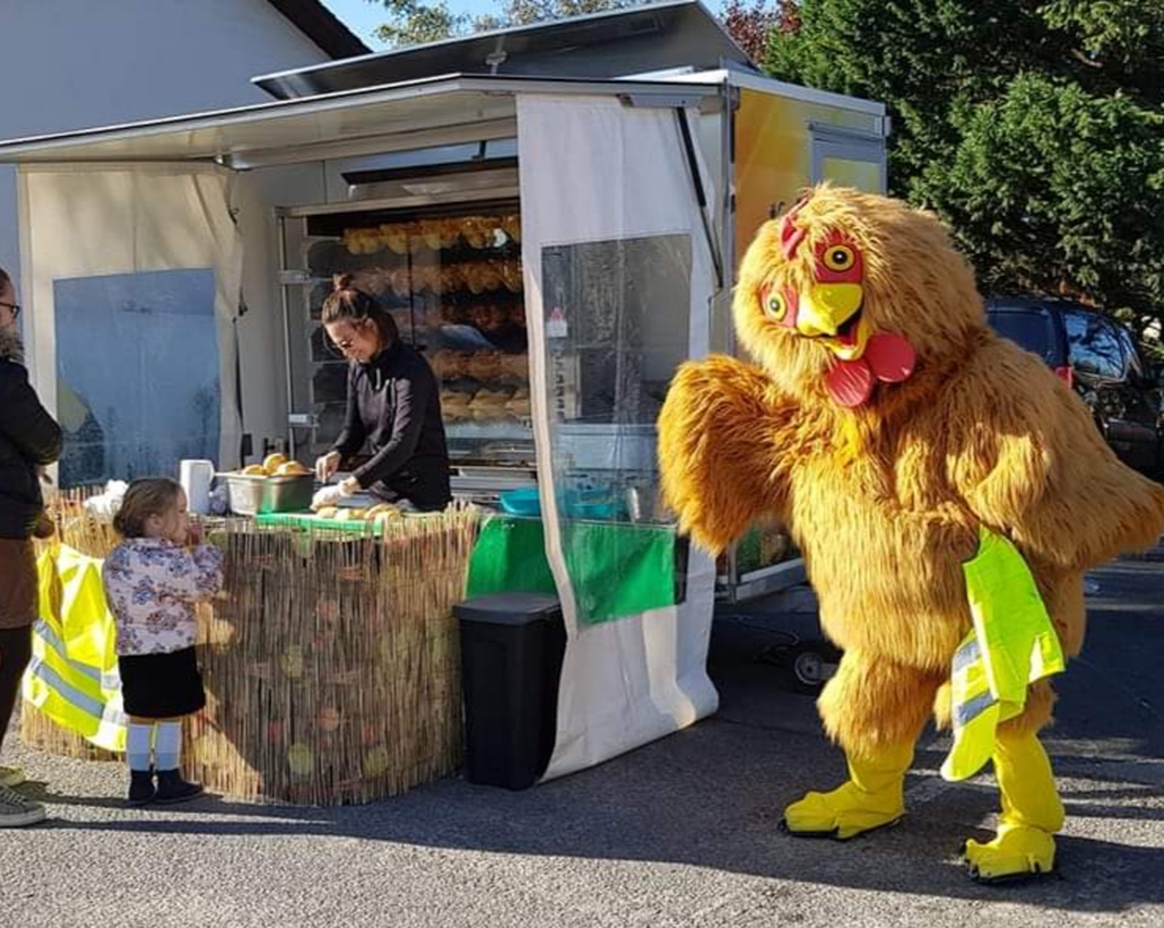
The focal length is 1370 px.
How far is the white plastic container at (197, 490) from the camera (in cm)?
580.5
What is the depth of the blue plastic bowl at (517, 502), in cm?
533.6
